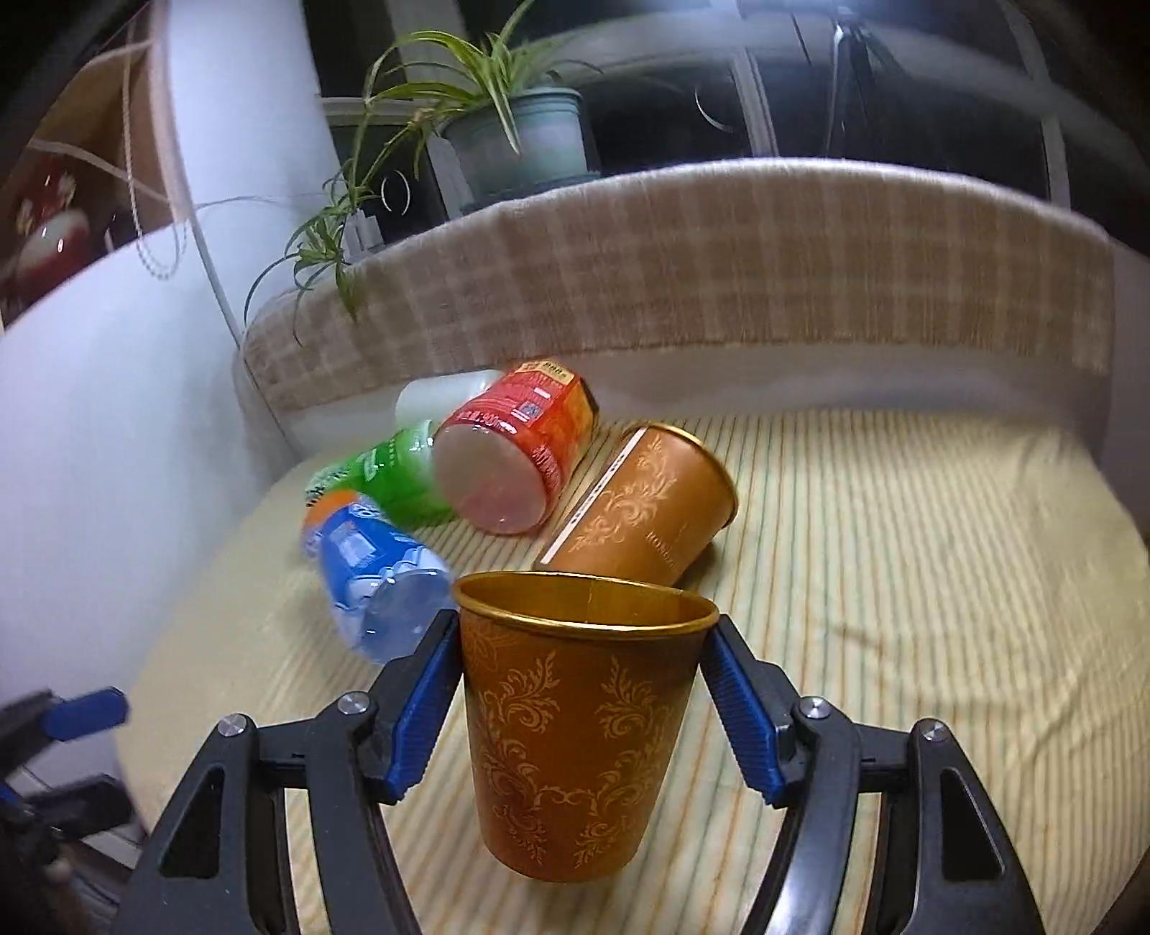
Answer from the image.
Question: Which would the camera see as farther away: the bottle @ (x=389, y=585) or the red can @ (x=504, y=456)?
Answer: The red can.

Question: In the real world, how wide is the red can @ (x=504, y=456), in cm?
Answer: 7.6 cm.

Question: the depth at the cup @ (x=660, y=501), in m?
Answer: 0.187 m.

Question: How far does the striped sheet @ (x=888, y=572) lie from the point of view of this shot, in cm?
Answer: 18.5 cm.

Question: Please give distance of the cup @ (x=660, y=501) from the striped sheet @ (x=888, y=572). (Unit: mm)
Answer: 130 mm.

